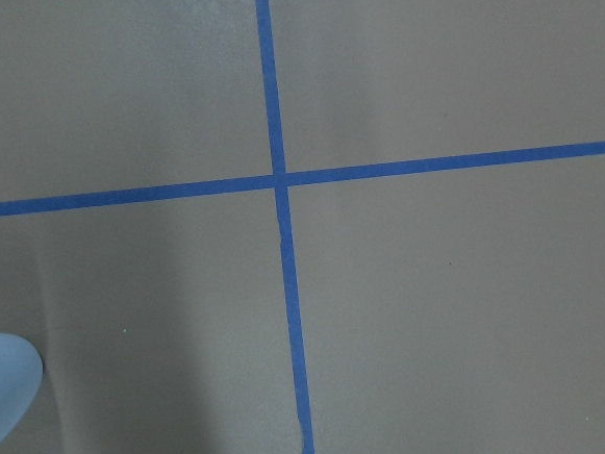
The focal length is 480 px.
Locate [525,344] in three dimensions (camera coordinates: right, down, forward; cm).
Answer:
(17.8, 9.4, 38.5)

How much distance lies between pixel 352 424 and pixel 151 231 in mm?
212

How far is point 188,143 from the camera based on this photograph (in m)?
0.356

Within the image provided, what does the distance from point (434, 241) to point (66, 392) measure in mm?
297

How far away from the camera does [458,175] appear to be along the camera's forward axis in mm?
377

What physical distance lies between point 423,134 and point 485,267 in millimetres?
116

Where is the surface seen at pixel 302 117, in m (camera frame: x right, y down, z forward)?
(0.000, -0.083, 0.364)

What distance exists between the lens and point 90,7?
0.347m

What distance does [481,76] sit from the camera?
1.237 ft

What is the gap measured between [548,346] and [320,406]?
7.46 inches

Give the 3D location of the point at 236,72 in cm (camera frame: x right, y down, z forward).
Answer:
(-4.9, -11.6, 35.8)

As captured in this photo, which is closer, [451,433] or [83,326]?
[83,326]

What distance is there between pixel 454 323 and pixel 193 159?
0.238m

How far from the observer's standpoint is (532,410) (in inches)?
15.23

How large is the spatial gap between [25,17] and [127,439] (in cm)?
31.7

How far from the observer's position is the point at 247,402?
1.194 ft

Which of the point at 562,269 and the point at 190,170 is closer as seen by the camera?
the point at 190,170

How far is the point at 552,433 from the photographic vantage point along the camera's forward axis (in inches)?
15.30

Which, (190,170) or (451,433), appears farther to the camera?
(451,433)

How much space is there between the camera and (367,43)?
0.368 m

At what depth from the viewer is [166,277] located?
1.168 ft
